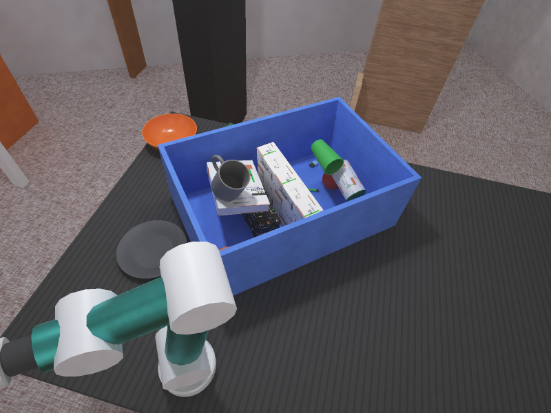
Question: From where the camera stands, is the plate at (147,247) or the spot at pixel (160,350) closer?
Answer: The spot at pixel (160,350).

Question: Seen from the camera, which is farther off, the can at (348,182) or the spot at pixel (319,169)?
Answer: The spot at pixel (319,169).

Question: What's the distance to the box at (284,186) from the camera position? A rough figure will do.
Answer: 36 inches.

Question: I want the depth gap: how far behind the cup at (326,157) is the spot at pixel (162,115)? A rough figure will do.
Answer: 11 inches.

Question: Based on this photo, what's the distance between the box at (284,186) and the spot at pixel (319,169)? A rough figure will do.
Answer: 14 inches.

Question: Please compute the straight-line distance between the can at (348,182) and the cup at (326,157). A rough figure will do.
Answer: 4 inches.

Question: Of the spot at pixel (354,164) and the spot at pixel (382,107), which is a longer way from the camera?
Answer: The spot at pixel (382,107).

Question: The plate at (147,247) is how far from the spot at pixel (367,103)? A rough figure will do.
Answer: 85 inches.

